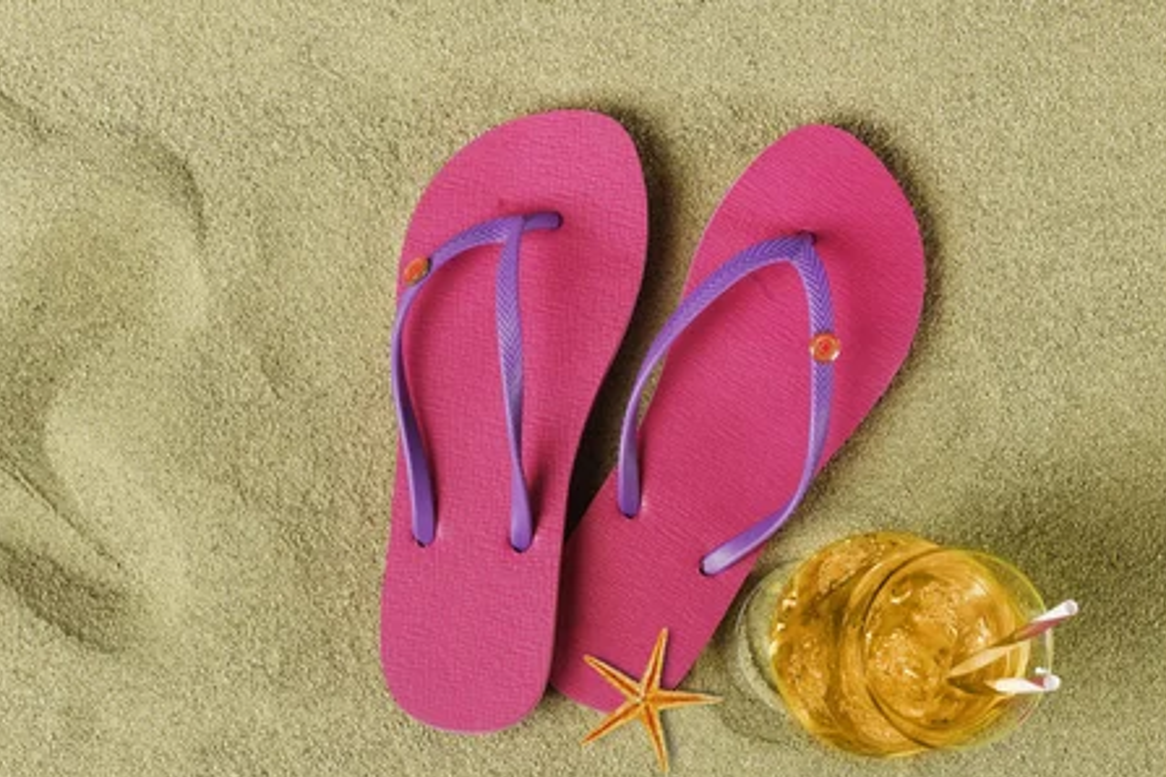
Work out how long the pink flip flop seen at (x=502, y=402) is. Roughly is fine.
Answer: 26 cm
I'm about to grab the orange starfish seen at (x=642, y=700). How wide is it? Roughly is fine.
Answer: 6 cm
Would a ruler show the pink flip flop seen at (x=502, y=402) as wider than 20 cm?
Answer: No
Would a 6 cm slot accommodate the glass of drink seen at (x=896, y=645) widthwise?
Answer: No
